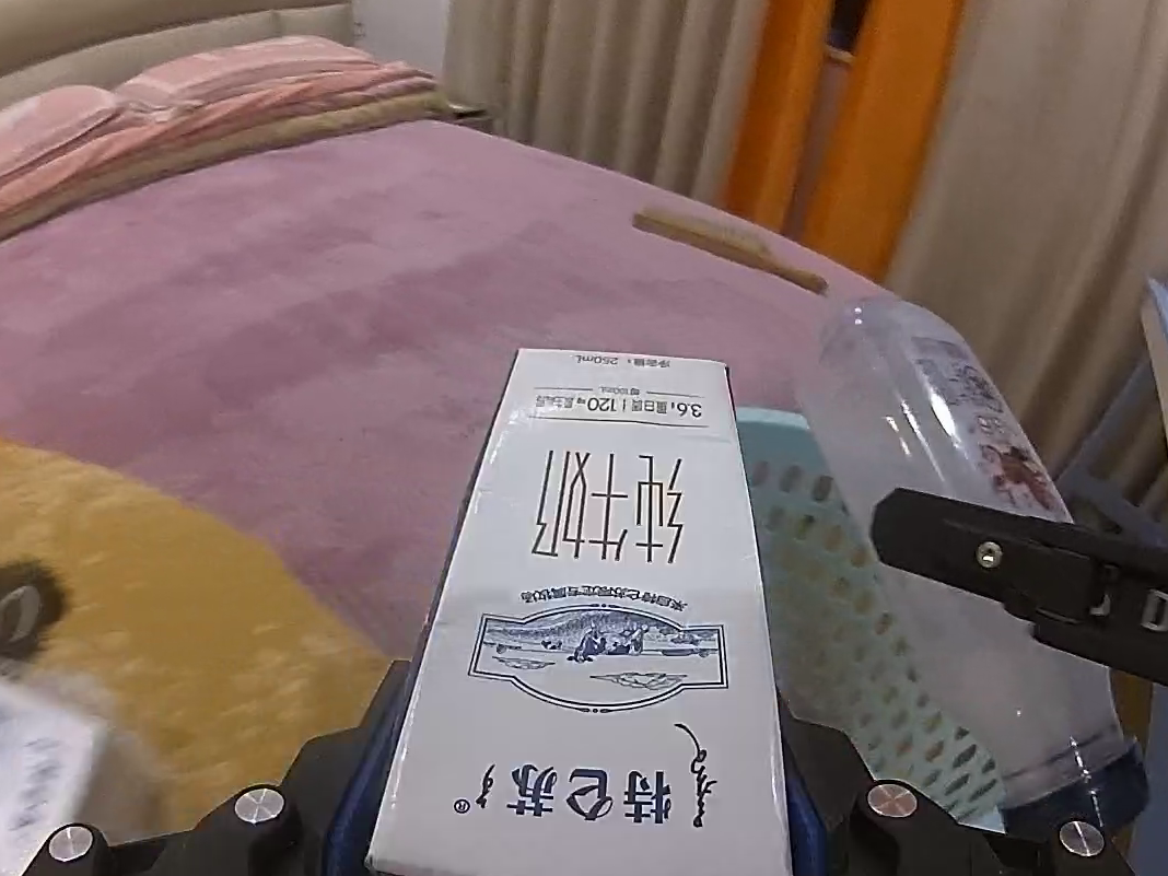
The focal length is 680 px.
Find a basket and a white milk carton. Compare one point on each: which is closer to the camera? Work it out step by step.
Basket: pixel (843, 667), depth: about 42.0 cm
White milk carton: pixel (588, 781), depth: about 8.1 cm
Depths: 8.1 < 42.0
Closer: white milk carton
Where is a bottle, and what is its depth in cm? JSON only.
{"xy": [898, 400], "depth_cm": 15.4}
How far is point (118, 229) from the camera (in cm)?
90.2
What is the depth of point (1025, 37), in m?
0.96
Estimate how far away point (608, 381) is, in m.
0.15
